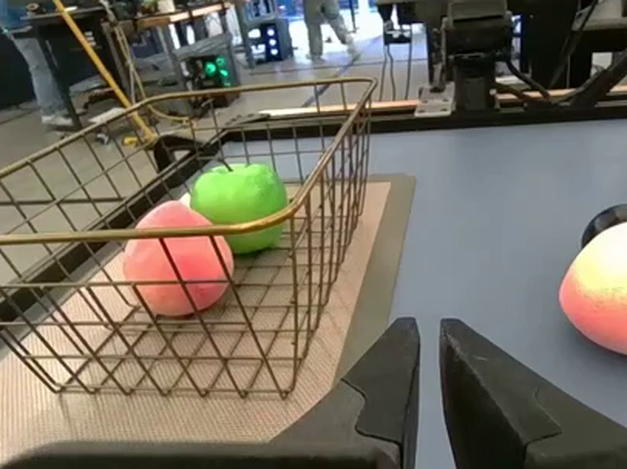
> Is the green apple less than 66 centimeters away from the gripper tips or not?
yep
